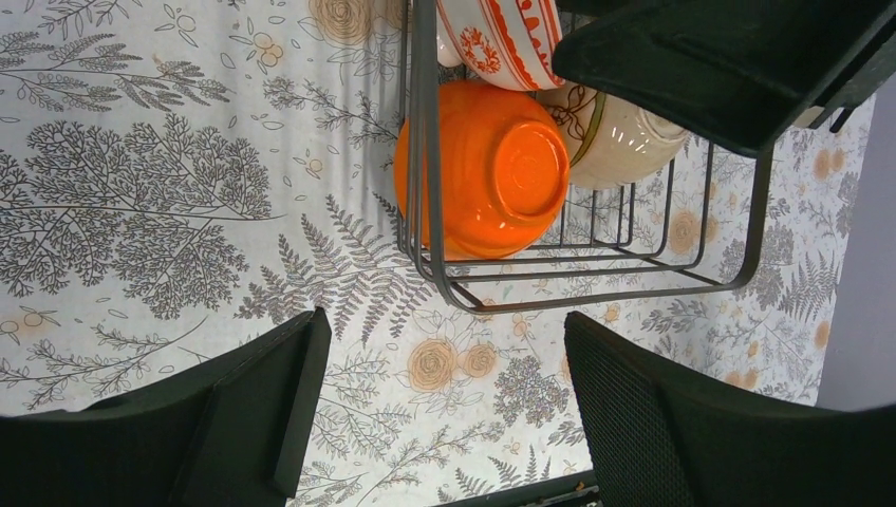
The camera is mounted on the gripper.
### In a 1x2 grid whose cells are indexed by increasing x, which cell contains the beige bowl located at (620, 139), column 1 or column 0?
Column 1.

### From the camera's own point of view, is the beige bowl located at (620, 139) toward its left or right?
Right.

